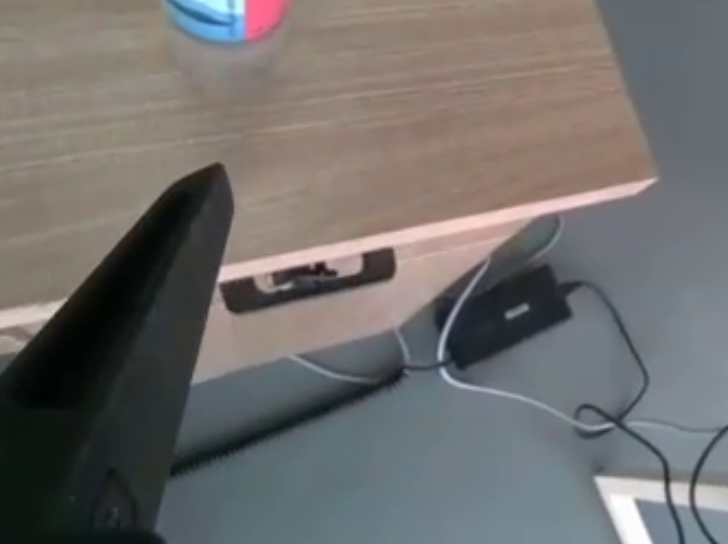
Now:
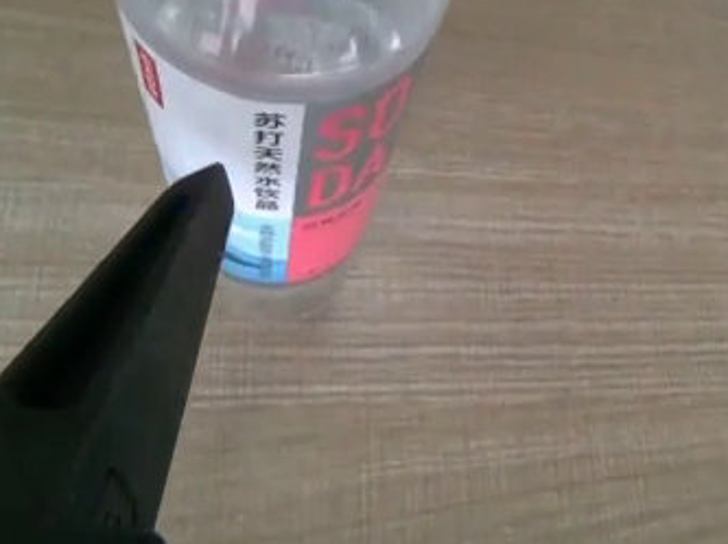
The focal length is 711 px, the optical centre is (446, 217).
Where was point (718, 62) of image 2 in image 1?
out of view
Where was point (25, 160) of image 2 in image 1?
[34, 8]
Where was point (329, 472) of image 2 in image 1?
[297, 177]
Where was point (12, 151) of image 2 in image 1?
[23, 4]
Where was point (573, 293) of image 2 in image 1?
[441, 49]
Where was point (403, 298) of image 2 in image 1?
[323, 66]
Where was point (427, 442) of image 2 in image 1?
[358, 152]
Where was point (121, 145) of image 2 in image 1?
out of view
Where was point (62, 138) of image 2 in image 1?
out of view
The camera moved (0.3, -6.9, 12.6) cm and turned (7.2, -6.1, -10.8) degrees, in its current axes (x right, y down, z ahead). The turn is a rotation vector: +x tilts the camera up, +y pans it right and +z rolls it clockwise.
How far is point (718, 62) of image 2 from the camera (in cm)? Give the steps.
Same point in image 1: out of view, so can't triangulate
Depth by eye ≈ 34.1 cm
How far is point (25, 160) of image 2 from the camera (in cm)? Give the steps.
Same point in image 1: (34, 8)
Lens distortion: small
Without the rotation = (34, 8) rotated by (-7.2, 6.1, 10.8) degrees = (174, 49)
Parallax in x = 174 − 25 = 149 px
Pixels from centre = 174 − 446 = -272 px
Depth = (focal length × move right − pixels from centre × move ahead) ÷ parallax = (711 × 0.3 − (-272) × 12.6) ÷ 149 = (213.3 − (-3427.2)) ÷ 149 = 3640.5 ÷ 149 = 24.4 cm
